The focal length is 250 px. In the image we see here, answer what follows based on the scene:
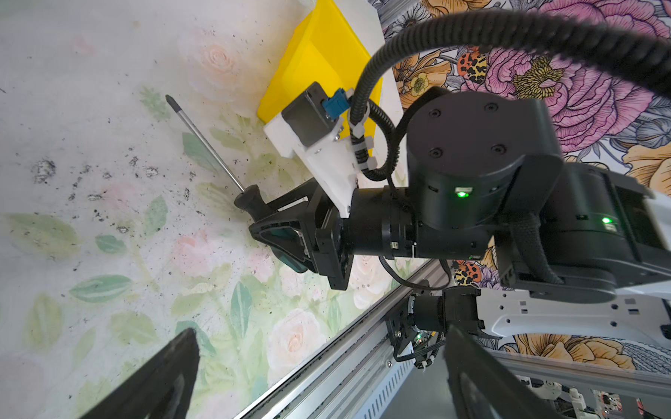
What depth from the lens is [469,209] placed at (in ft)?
0.49

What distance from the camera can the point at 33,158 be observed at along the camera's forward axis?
0.18m

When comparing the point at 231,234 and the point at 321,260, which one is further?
the point at 231,234

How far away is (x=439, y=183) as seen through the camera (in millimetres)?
136

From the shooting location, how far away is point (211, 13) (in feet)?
1.04

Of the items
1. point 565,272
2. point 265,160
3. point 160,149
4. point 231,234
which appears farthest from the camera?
point 265,160

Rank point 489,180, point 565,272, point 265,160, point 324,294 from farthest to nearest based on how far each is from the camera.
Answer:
point 324,294
point 265,160
point 565,272
point 489,180

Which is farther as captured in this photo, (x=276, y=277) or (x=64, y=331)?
(x=276, y=277)

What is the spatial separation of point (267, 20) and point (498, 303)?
562mm

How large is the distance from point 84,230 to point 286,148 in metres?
0.17

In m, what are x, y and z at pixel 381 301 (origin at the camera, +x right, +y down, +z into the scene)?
(0.084, 0.159, 0.476)

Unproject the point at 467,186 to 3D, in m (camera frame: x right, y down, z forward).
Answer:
(0.067, -0.011, 0.131)

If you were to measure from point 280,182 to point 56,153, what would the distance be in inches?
8.55

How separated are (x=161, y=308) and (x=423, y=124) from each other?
0.844ft

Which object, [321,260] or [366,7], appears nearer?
[321,260]

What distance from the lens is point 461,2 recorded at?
2.349 ft

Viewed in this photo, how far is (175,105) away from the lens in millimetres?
260

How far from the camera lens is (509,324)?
0.40 metres

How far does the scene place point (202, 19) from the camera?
0.31m

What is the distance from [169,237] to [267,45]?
30.6 centimetres

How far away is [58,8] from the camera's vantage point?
203mm

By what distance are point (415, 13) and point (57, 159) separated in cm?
93.3

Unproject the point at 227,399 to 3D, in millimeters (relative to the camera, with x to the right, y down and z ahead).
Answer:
(-109, 178, 252)
